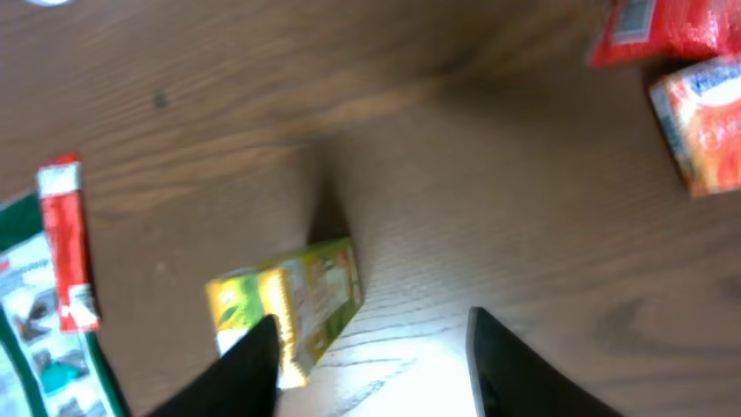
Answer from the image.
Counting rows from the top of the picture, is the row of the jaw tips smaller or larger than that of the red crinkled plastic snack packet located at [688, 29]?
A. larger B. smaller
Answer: A
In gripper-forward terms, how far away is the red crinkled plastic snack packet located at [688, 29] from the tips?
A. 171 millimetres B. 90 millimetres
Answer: A
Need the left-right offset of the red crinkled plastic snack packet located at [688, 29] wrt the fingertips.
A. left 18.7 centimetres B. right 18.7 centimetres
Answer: B
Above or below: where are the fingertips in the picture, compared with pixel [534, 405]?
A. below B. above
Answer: B
